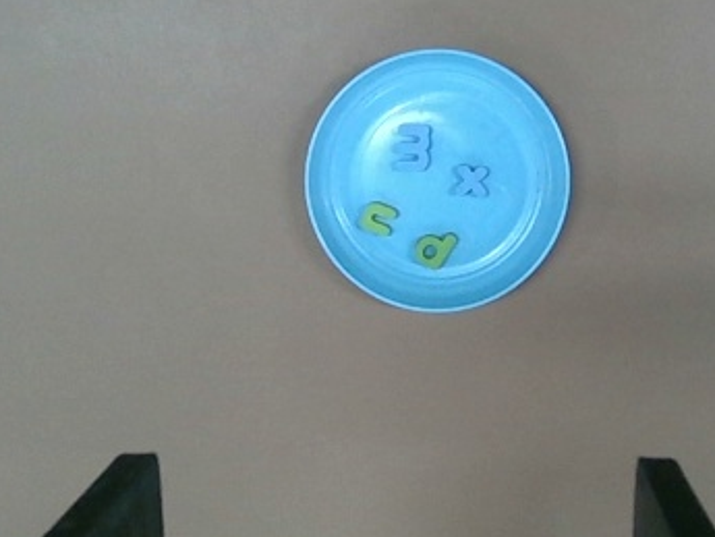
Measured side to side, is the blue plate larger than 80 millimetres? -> Yep
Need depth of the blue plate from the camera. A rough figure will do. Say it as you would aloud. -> Six hundred twenty-six millimetres
